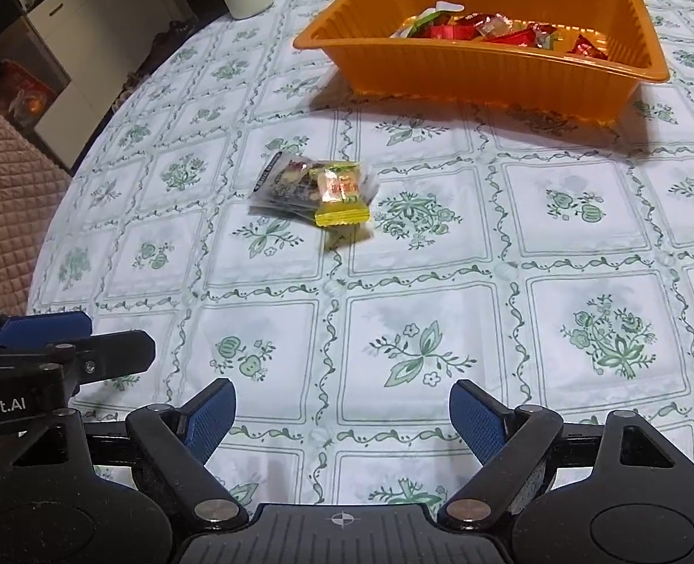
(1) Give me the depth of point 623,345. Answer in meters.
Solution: Roughly 0.188 m.
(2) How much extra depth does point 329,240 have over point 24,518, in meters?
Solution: Point 329,240 sits 0.230 m further back.
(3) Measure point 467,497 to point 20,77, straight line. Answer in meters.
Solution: Around 2.497 m.
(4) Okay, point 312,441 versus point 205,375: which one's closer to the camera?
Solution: Point 312,441 is the nearer one.
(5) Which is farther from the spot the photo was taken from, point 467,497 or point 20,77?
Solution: My answer is point 20,77.
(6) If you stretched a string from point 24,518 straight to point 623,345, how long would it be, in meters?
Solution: I get 0.239 m.
